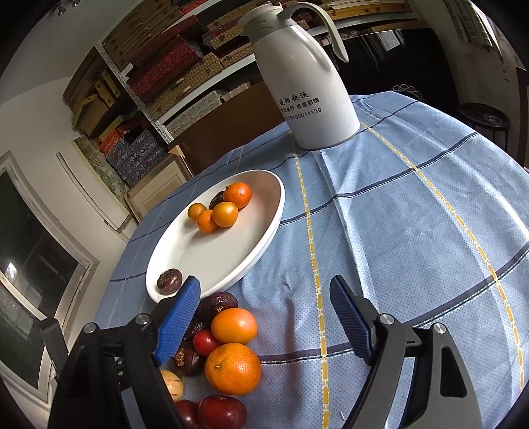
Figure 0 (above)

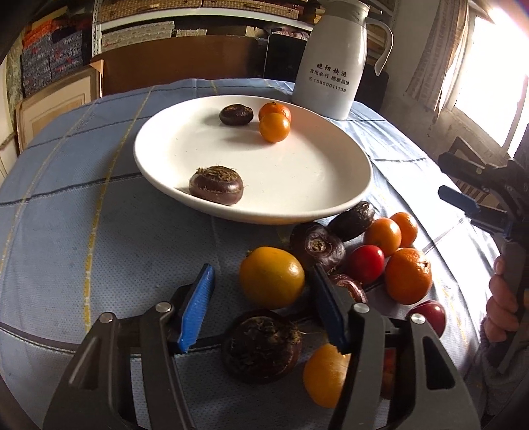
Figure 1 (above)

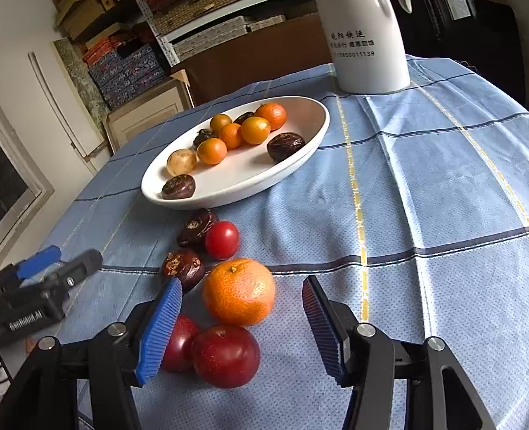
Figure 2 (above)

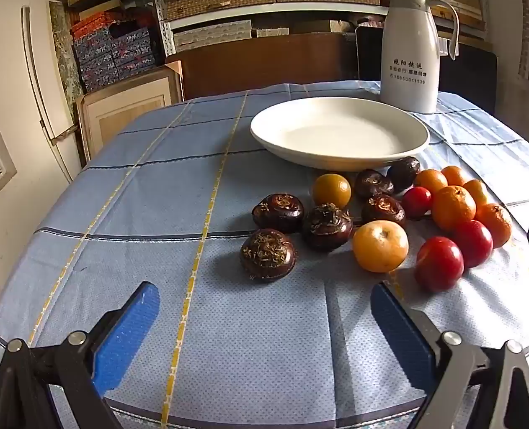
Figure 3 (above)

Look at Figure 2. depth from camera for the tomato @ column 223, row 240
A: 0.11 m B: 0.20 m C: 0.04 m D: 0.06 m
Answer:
B: 0.20 m
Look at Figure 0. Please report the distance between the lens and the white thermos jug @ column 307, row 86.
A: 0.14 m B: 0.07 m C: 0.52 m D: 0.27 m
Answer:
D: 0.27 m
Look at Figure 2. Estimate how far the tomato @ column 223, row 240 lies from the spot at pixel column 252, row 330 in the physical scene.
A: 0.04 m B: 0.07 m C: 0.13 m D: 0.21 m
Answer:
B: 0.07 m
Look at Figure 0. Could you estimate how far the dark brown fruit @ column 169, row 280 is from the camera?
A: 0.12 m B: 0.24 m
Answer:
B: 0.24 m
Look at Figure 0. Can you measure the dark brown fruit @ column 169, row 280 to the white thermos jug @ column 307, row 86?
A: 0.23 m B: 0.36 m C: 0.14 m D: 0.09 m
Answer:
B: 0.36 m
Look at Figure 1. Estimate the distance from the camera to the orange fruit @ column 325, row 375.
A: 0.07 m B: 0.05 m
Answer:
A: 0.07 m
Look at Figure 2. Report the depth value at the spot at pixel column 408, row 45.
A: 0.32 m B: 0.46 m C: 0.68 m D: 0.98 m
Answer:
D: 0.98 m
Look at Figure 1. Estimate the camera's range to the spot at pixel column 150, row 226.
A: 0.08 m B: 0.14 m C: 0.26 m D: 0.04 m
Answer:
B: 0.14 m
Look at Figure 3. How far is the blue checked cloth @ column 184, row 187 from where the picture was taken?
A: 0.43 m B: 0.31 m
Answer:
B: 0.31 m
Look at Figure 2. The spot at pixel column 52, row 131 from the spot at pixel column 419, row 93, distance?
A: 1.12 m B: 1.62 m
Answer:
B: 1.62 m
